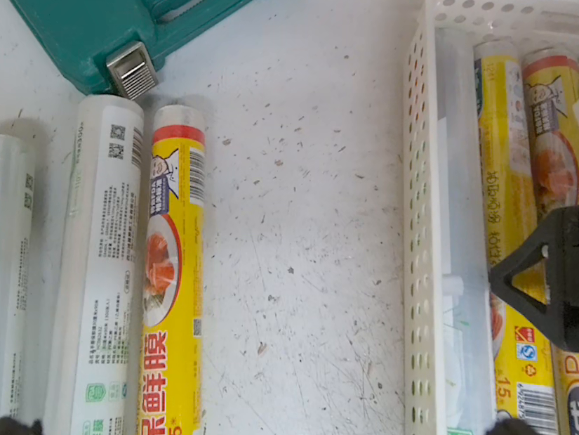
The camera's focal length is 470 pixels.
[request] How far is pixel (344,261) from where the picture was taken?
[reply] About 36 centimetres from the camera.
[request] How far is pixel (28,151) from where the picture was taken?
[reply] About 33 centimetres from the camera.
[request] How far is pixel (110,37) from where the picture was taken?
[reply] About 33 centimetres from the camera.
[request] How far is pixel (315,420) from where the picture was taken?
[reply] About 33 centimetres from the camera.
